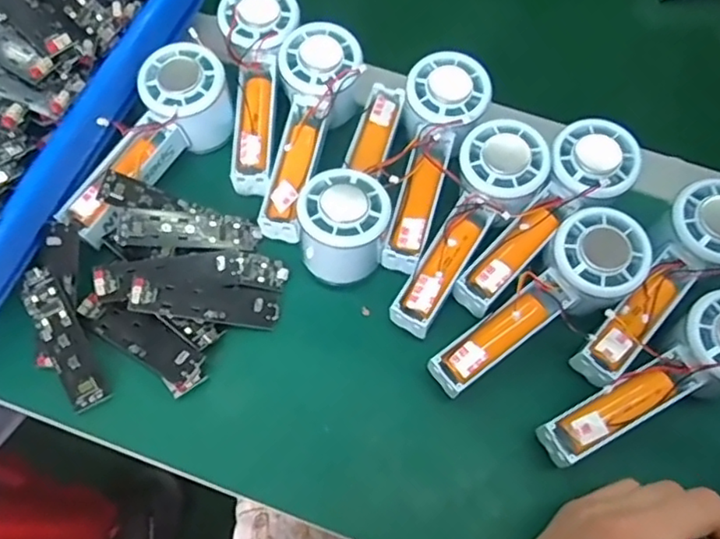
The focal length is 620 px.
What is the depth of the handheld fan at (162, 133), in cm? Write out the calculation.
Endpoints: (211, 51), (96, 250)
Physical size ≈ 15.6 cm
Size in the image = sqrt((211 - 96)^2 + (250 - 51)^2) = 230 px
Depth = focal length * physical size / size in the image = 620 * 15.6 / 230 = 42.1 cm
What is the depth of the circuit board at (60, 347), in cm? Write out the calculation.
Endpoints: (32, 268), (92, 406)
Physical size ≈ 9.4 cm
Size in the image = sqrt((92 - 32)^2 + (406 - 268)^2) = 150 px
Depth = focal length * physical size / size in the image = 620 * 9.4 / 150 = 38.9 cm
